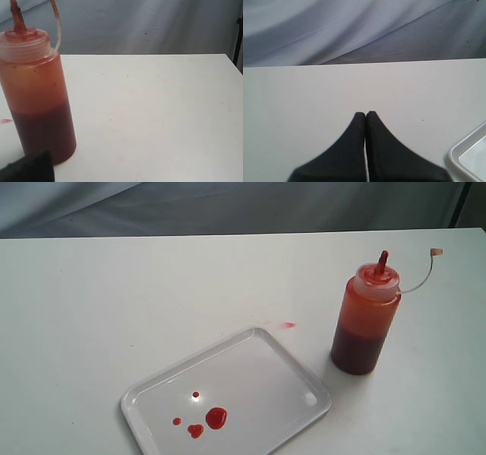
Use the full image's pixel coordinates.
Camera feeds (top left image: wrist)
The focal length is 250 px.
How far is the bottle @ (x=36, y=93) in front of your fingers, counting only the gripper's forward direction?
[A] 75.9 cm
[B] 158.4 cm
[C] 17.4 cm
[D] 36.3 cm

[C]

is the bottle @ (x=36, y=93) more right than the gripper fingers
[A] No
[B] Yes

[A]

